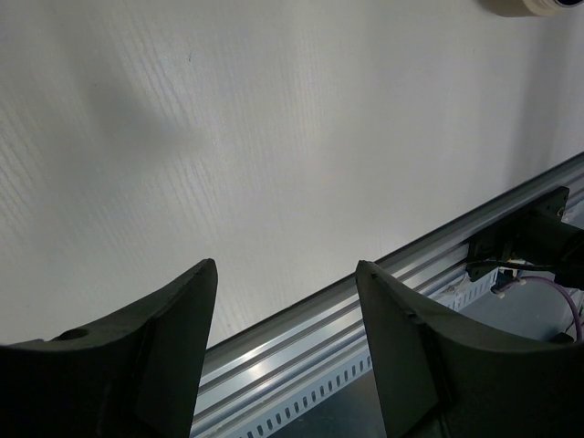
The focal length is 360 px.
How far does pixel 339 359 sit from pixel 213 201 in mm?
241

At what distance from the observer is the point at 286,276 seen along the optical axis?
0.982 ft

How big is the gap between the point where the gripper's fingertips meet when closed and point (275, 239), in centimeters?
13.0

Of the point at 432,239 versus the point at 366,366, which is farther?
the point at 366,366

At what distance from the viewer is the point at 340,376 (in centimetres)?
39.7

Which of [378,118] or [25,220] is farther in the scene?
[378,118]

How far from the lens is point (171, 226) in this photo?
0.759 feet

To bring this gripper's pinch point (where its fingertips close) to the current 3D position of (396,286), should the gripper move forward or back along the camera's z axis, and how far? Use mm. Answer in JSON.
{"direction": "back", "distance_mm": 37}

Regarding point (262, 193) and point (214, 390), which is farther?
point (214, 390)

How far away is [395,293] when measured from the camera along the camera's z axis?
4.12 inches

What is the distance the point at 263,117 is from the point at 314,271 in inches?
5.64

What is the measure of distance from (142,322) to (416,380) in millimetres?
65

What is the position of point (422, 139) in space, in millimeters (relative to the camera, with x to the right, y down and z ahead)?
(116, -75, 319)

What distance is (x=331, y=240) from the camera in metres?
0.311

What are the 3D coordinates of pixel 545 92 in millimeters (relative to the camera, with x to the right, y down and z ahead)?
(278, -143, 389)

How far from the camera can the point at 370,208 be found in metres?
0.319

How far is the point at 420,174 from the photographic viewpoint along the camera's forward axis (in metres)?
0.336

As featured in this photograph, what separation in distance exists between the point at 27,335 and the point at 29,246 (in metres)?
0.059

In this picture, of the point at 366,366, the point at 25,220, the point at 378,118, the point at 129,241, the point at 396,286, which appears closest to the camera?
the point at 396,286

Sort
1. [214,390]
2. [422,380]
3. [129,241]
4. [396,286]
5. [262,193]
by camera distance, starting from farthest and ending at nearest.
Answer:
[214,390] → [262,193] → [129,241] → [396,286] → [422,380]

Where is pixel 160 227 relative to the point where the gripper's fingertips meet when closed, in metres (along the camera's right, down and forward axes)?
(-0.083, -0.016, 0.078)

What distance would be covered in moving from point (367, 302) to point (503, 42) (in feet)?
1.043

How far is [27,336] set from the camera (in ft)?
0.694

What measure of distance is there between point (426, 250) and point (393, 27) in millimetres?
229

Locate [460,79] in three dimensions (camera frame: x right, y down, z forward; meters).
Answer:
(0.149, -0.127, 0.315)

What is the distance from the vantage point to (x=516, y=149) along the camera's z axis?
406 mm

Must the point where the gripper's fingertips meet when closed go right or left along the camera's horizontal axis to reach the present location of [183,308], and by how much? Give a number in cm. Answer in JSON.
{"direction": "left", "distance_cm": 3.0}
